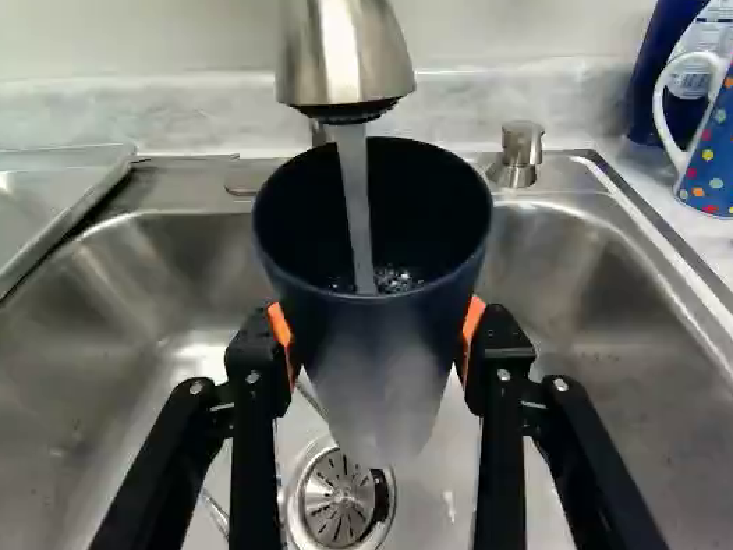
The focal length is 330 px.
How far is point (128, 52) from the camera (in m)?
0.40
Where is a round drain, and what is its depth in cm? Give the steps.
Pixel: (342, 503)
Edges: (287, 495), (395, 495)
Apparent size = 395 - 287 = 108 px
Real size ≈ 11.2 cm
Distance = focal length × real size / apparent size = 330 × 11.2 / 108 = 34.2 cm
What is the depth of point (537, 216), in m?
0.34
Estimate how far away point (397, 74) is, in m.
0.11
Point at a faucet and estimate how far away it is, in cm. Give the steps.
Pixel: (512, 170)
Edges: (506, 187), (529, 121)
Apparent size = √((529 - 506)² + (187 - 121)²) = 70 px
Real size ≈ 6.9 cm
Distance = focal length × real size / apparent size = 330 × 6.9 / 70 = 32.5 cm
